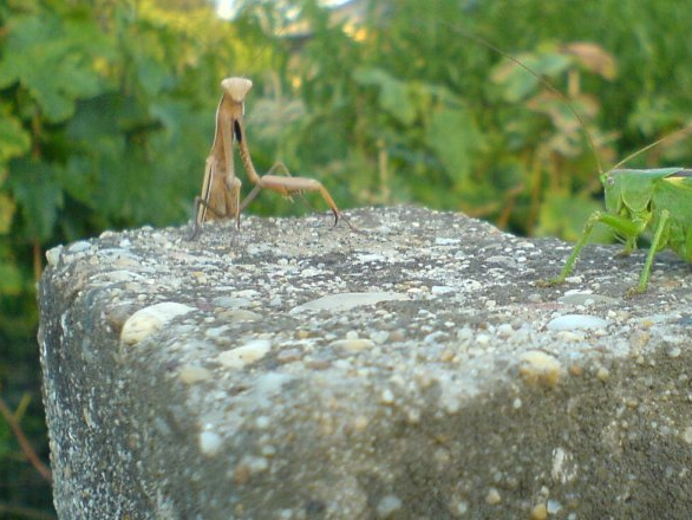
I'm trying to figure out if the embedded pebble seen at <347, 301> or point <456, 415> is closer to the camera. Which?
point <456, 415>
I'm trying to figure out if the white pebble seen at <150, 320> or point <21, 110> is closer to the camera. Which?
the white pebble seen at <150, 320>
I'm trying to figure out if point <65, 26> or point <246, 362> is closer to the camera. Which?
point <246, 362>
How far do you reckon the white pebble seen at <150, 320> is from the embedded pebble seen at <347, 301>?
about 2.3 centimeters
